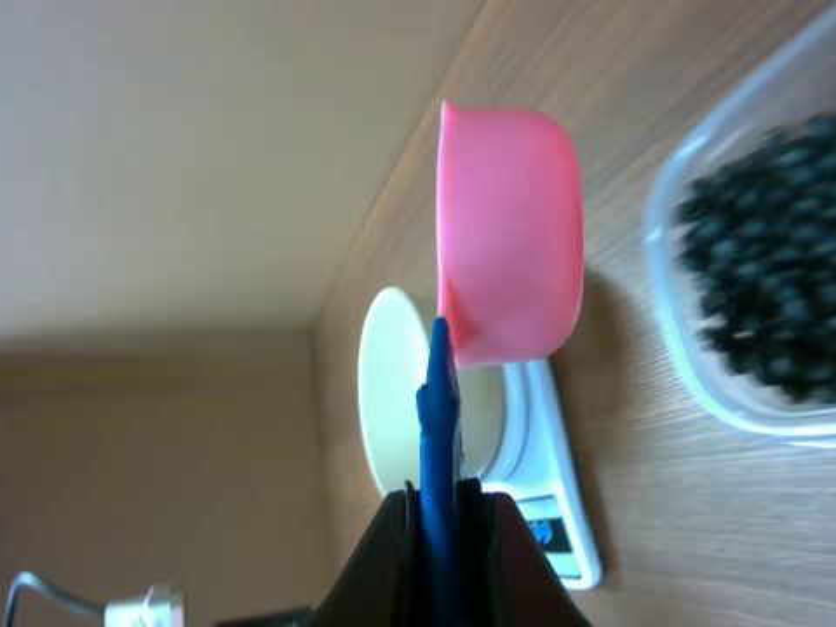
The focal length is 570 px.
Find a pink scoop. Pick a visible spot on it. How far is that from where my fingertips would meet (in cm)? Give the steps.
Where the fingertips would meet: pixel (452, 519), depth ≈ 9.5 cm
Pink scoop: pixel (507, 171), depth ≈ 13.1 cm
Ahead = object depth − fingertip depth = 13.1 − 9.5 = 3.6 cm
Right of the fingertips ≈ 1.3 cm
Down from the fingertips ≈ -6.8 cm
Straight-line distance = √(ahead² + right² + down²) = √(3.6² + 1.3² + (-6.8)²) = 7.8 cm
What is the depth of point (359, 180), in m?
0.72
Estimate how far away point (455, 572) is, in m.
0.07
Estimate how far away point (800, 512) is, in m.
0.25
